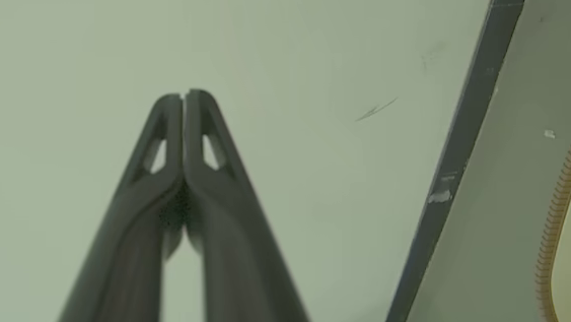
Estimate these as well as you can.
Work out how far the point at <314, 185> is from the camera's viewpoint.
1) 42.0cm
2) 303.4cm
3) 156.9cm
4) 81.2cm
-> 4
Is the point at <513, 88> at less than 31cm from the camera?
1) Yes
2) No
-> 2
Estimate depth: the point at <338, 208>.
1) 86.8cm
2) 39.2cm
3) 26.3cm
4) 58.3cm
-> 1
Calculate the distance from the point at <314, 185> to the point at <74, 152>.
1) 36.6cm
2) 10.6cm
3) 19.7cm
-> 1
